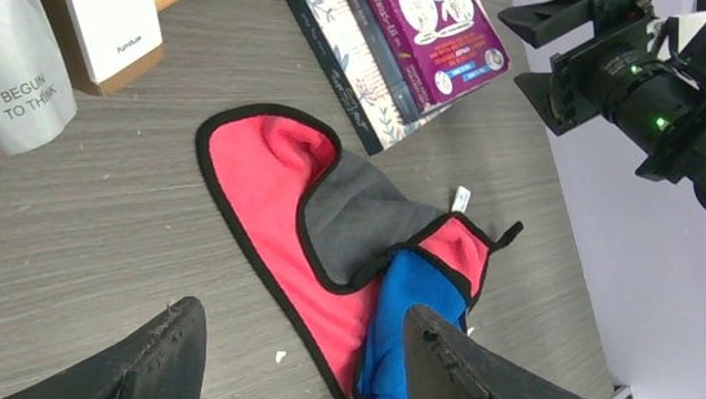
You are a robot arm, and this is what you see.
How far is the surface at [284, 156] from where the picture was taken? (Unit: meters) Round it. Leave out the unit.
0.46
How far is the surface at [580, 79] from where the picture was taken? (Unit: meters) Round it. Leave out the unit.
0.52
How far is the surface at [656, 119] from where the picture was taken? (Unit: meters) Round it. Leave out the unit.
0.45
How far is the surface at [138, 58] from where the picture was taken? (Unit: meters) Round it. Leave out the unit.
0.25
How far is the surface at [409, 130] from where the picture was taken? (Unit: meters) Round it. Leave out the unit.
0.56
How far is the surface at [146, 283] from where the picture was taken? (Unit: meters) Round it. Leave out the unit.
0.37
